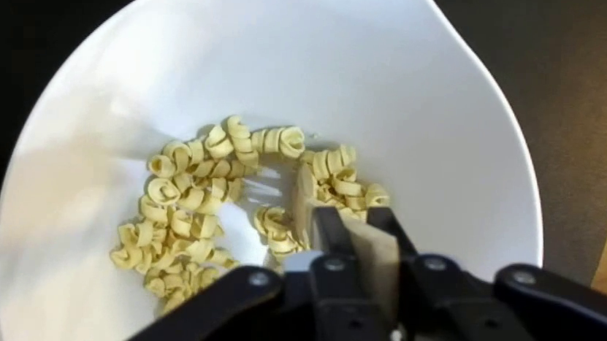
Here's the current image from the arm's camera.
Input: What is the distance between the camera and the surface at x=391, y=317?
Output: The camera is separated from the surface at x=391, y=317 by 13.9 centimeters.
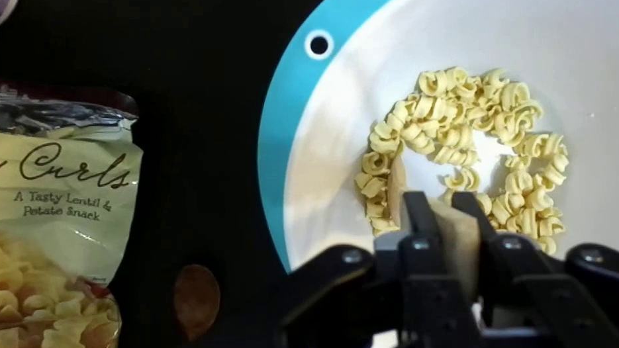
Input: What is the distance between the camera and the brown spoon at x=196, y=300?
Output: The camera is separated from the brown spoon at x=196, y=300 by 44.8 centimeters.
